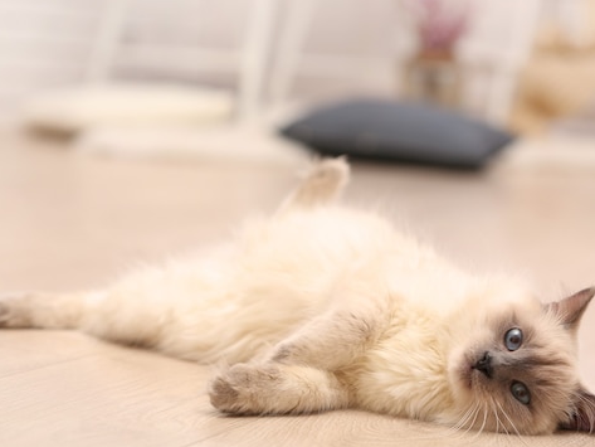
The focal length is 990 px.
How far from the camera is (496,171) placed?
382cm

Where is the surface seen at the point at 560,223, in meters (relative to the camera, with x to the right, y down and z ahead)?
(0.75, 0.00, 2.80)

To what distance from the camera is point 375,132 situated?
12.0 ft

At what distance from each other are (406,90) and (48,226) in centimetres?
297

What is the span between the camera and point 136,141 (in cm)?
367

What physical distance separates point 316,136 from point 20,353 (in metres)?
2.43

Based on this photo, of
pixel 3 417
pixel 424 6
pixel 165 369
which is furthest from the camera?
pixel 424 6

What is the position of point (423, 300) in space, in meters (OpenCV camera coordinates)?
(0.16, 0.10, 1.25)

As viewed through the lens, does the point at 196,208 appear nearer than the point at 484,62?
Yes

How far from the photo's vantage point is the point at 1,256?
6.41ft

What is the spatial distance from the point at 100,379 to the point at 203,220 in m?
1.23

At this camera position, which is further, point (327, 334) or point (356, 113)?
point (356, 113)

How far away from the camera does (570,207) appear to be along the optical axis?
3128mm

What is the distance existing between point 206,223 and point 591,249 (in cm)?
95

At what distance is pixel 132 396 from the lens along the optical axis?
3.97 ft

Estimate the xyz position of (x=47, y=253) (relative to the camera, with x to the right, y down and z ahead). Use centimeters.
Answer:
(-50, 6, 200)

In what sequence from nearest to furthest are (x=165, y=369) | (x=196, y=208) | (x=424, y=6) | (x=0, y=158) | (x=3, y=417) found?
(x=3, y=417)
(x=165, y=369)
(x=196, y=208)
(x=0, y=158)
(x=424, y=6)

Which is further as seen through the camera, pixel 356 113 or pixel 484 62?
pixel 484 62

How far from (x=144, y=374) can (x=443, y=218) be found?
1542mm

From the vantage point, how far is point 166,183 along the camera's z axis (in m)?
3.10

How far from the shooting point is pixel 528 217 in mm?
2853

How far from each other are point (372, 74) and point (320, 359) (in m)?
4.71

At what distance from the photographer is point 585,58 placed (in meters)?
4.47
